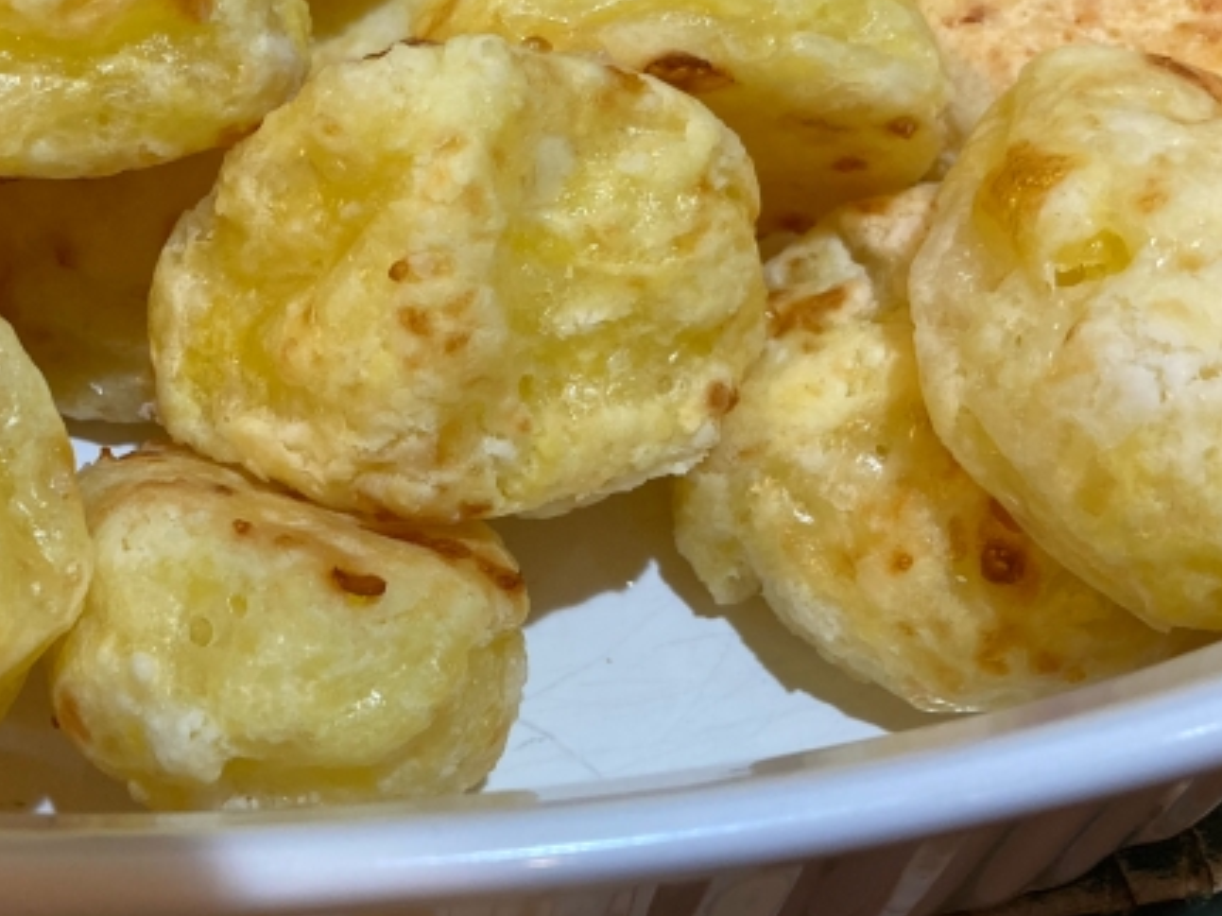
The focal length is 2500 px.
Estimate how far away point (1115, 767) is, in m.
0.219
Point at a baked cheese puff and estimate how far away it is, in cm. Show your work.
Pixel: (463, 287)
Opposite edges: (151, 333), (752, 236)
Size in the image = sqrt((752 - 151)**2 + (333 - 236)**2) = 609 px
Physical size ~ 6.2 cm
Depth = focal length * physical size / size in the image = 2500 * 6.2 / 609 = 25.5 cm
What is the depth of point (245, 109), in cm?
25.9
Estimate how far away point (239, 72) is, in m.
0.257
